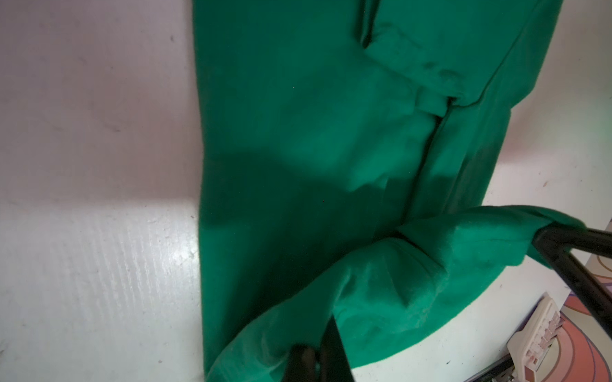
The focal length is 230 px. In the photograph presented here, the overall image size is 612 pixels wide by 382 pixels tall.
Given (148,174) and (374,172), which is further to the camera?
(374,172)

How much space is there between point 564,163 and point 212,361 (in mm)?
397

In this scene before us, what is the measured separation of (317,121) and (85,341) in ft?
0.496

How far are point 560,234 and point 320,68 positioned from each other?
0.606ft

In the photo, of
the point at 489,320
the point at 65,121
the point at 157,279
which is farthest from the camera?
the point at 489,320

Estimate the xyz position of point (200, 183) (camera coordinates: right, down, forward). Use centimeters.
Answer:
(-5.0, -0.3, 11.1)

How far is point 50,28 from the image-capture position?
0.079m

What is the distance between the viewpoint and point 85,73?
85mm

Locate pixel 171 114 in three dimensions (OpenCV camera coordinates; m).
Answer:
(-0.056, -0.030, 0.098)

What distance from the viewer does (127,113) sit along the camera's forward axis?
0.093 metres

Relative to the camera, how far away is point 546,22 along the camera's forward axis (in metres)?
0.152

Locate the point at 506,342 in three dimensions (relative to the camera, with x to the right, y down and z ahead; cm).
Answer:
(34.9, 24.7, 38.6)

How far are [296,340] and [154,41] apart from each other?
0.113 meters

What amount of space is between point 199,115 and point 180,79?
14 mm

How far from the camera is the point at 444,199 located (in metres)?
0.156

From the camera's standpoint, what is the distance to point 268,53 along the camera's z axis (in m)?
0.097

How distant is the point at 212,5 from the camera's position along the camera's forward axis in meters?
0.088

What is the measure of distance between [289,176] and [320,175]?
16 millimetres

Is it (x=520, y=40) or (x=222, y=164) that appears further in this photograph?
(x=520, y=40)

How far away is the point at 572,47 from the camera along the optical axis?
0.621 feet

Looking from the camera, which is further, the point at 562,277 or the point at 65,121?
the point at 562,277

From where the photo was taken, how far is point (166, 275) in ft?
0.397

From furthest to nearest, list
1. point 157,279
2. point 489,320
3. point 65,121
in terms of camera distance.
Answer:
point 489,320, point 157,279, point 65,121
